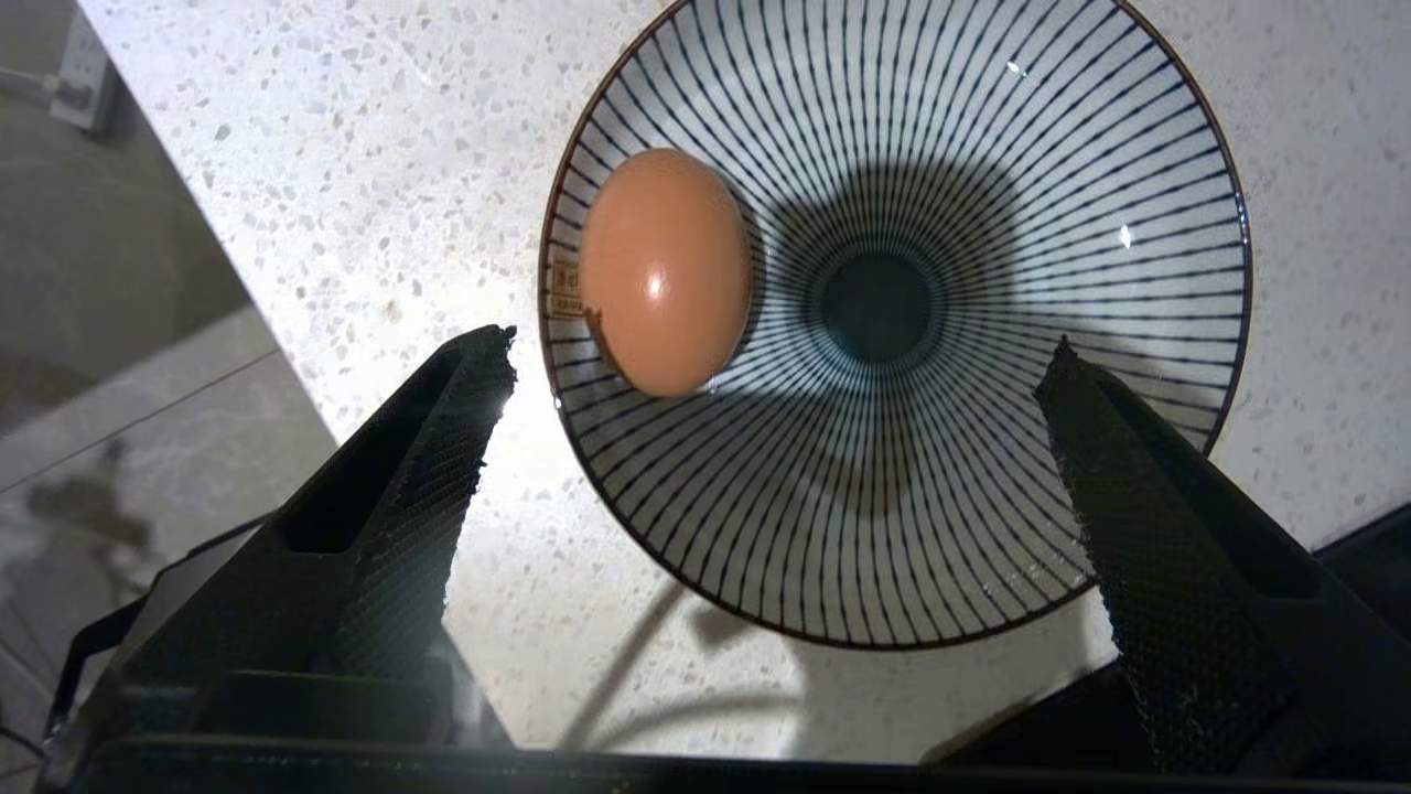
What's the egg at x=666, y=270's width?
~1.5 in
